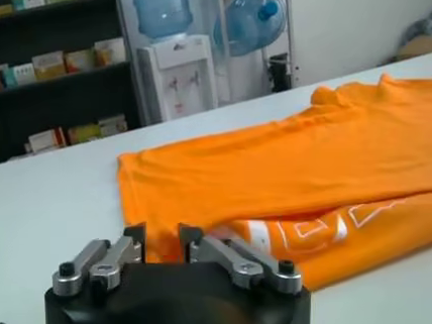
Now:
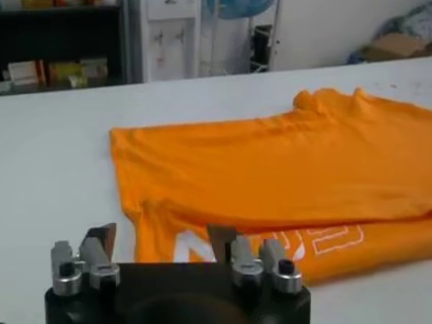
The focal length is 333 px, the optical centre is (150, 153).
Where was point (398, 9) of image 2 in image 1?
[418, 14]
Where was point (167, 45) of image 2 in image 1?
[182, 90]
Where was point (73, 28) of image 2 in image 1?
[87, 92]
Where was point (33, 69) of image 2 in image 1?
[53, 137]
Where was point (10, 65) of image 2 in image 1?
[31, 137]
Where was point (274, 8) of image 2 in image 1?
[285, 35]
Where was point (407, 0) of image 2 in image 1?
[424, 3]
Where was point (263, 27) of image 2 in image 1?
[279, 56]
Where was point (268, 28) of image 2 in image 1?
[284, 56]
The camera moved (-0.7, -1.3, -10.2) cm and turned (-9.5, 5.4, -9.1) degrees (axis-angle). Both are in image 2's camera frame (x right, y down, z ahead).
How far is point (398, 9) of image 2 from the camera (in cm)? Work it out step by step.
In image 1: (418, 14)
Lens distortion: small
Corrected for the turn = (418, 14) rotated by (9.5, -5.4, 9.1) degrees = (409, 1)
Shift in x = 409 − 398 = 11 px
Pixels from centre = 409 − 150 = 259 px
Depth = (focal length × move right − pixels from centre × move ahead) / shift = (333 × (-0.7) − 259 × (-10.2)) / 11 = (-233.1 − (-2641.8)) / 11 = 2408.7 / 11 = 219.0 cm
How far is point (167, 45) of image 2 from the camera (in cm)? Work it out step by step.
In image 1: (182, 90)
Lens distortion: small
Corrected for the turn = (182, 90) rotated by (9.5, -5.4, 9.1) degrees = (166, 35)
Shift in y = 35 − 45 = -10 px
Pixels from centre = 35 − 153 = -118 px
Depth = (focal length × move down − pixels from centre × move ahead) / shift = (333 × (-1.3) − (-118) × (-10.2)) / (-10) = (-432.9 − 1203.6) / (-10) = -1636.5 / (-10) = 163.7 cm
